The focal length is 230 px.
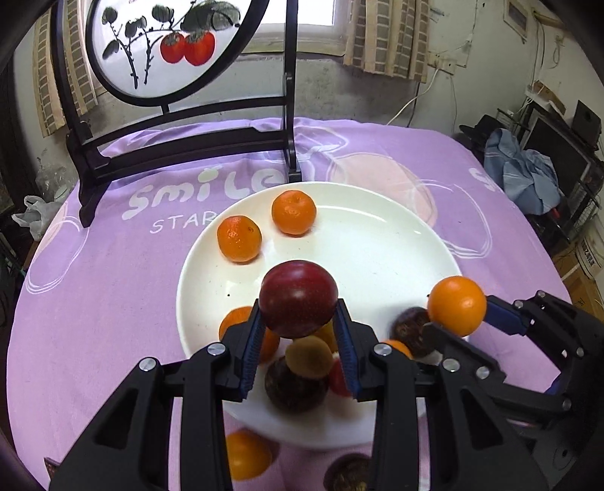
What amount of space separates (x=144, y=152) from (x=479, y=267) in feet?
1.642

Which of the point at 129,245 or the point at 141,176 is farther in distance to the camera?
the point at 141,176

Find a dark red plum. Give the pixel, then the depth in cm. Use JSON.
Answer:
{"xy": [298, 298], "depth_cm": 9.7}

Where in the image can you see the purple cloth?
(94, 295)

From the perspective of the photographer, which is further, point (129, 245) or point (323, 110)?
point (323, 110)

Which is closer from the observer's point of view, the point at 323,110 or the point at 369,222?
the point at 369,222

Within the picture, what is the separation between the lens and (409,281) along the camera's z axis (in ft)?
0.704

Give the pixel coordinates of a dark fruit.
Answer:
(345, 470)

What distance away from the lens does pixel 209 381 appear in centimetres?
6.1

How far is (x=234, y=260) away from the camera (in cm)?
21.0

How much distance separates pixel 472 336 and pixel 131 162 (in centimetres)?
51.1

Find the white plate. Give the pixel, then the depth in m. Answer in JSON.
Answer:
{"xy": [396, 241], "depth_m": 0.241}

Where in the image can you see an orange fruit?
(245, 455)

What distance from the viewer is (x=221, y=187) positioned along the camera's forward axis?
29.1cm

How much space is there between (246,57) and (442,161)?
76.5 centimetres

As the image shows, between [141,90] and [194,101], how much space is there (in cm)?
65.5

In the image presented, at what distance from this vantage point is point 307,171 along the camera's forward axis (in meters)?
0.326

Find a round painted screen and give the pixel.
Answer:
(170,60)

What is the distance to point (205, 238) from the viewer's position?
0.204 m

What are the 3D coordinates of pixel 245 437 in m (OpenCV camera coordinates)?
(-0.036, 0.127, 0.116)

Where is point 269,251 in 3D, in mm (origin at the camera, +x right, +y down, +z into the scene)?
(-29, 3, 233)

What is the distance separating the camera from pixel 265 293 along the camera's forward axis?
0.102 m

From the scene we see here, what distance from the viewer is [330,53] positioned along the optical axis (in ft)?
2.105
